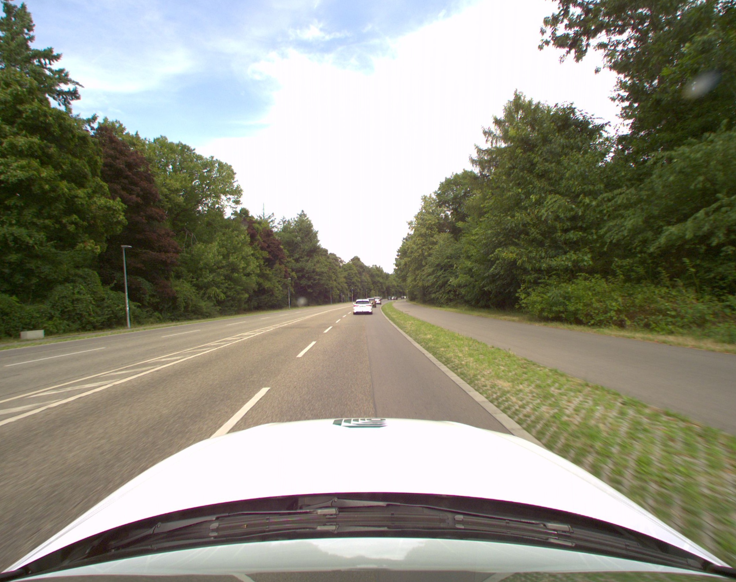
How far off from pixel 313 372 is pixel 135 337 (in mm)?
11348

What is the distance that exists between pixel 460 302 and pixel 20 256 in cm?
3305

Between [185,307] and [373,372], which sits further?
[185,307]

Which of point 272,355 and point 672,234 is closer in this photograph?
point 272,355

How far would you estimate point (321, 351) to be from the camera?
910 centimetres

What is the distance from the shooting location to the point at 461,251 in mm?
34272

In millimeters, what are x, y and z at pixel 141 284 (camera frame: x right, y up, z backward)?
(-17480, 503, -24123)

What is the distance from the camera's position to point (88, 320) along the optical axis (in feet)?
59.6

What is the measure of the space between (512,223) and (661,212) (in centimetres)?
579

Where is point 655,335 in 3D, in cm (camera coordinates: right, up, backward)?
(789, -122, -923)

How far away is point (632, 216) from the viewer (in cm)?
1122

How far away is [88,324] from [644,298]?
87.9 ft

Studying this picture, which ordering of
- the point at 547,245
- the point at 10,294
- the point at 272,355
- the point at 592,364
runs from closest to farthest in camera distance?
1. the point at 592,364
2. the point at 272,355
3. the point at 547,245
4. the point at 10,294

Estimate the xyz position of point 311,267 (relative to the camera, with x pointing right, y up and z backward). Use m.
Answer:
(-11.90, 4.79, -66.50)

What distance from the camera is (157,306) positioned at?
85.6 ft

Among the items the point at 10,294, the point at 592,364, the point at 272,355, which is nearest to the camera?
the point at 592,364

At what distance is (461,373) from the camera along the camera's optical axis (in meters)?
6.34

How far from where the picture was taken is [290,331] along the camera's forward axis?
49.3 feet

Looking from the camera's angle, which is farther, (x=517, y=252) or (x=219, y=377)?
(x=517, y=252)

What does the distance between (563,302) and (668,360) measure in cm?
747

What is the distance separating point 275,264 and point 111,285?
34.9 meters

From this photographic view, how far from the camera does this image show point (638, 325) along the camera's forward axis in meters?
10.3

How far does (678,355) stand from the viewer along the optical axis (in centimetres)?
694
